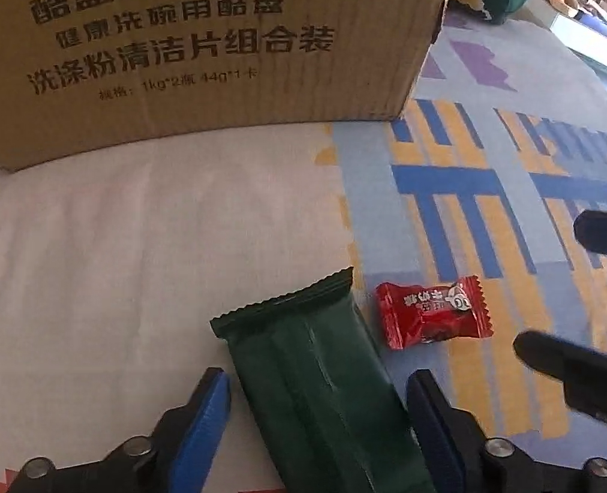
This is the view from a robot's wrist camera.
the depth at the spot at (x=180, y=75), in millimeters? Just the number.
140
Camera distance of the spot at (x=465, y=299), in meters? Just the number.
0.122
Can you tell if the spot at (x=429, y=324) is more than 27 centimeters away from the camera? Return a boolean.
False
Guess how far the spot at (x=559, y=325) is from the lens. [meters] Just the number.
0.136
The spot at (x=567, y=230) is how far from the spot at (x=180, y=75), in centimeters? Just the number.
20.6
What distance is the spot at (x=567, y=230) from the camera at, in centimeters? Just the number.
16.3
